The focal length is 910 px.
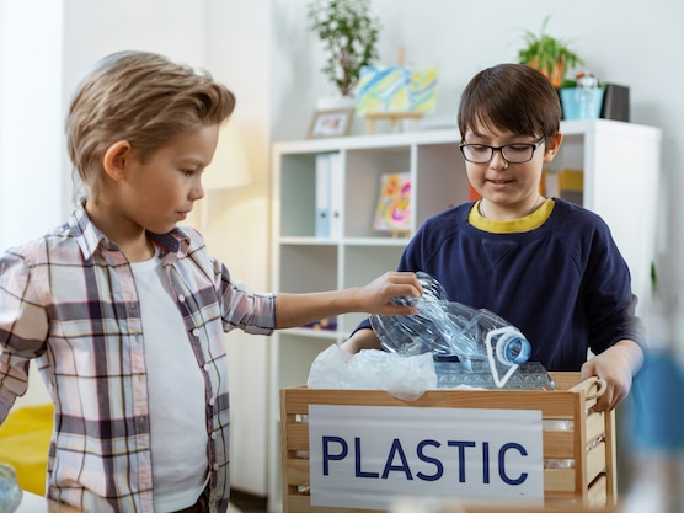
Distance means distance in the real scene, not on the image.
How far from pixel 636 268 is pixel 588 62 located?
0.76 metres

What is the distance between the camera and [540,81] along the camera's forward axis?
4.76ft

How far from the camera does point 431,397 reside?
1.17 m

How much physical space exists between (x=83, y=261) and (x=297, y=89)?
2.78m

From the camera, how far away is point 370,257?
3540 millimetres

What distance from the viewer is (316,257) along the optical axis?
3792 millimetres

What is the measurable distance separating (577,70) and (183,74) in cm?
222

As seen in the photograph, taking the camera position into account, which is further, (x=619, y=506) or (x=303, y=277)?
(x=303, y=277)

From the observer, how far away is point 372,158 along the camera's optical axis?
11.6 ft

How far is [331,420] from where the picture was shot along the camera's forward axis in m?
1.21

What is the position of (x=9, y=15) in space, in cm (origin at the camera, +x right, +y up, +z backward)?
(-129, 93, -352)

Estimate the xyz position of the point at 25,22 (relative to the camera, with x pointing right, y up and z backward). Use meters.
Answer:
(-1.21, 0.89, -3.46)

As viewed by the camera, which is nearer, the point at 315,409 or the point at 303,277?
the point at 315,409

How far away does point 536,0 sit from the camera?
10.6 feet

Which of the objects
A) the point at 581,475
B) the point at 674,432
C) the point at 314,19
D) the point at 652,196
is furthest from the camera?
the point at 314,19

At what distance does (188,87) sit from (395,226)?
221cm

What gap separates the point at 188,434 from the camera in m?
1.19

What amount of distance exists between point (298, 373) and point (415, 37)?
1428 mm

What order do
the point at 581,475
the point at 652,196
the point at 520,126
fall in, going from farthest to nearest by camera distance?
1. the point at 652,196
2. the point at 520,126
3. the point at 581,475

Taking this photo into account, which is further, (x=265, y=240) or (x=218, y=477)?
(x=265, y=240)

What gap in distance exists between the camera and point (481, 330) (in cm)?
137

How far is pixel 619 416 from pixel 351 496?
5.45ft

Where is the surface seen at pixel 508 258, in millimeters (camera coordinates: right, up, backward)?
(263, -4, -1439)
